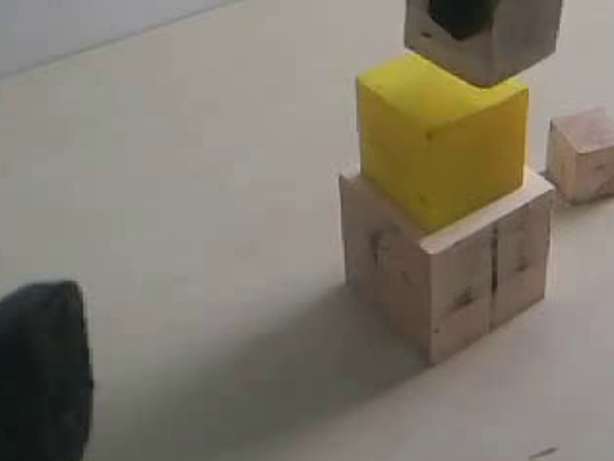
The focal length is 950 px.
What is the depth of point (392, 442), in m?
0.447
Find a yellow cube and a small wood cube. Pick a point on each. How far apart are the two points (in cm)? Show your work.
Yellow cube: at (444, 138), depth ≈ 42.5 cm
Small wood cube: at (587, 148), depth ≈ 57.1 cm
Difference across the image ≈ 8.6 cm
Depth difference = 57.1 - 42.5 = 14.6 cm
Straight-line distance = √(difference across the image² + depth difference²) = √(8.6² + 14.6²) = 16.9 cm
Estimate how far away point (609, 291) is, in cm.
52.7
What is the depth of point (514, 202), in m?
0.470
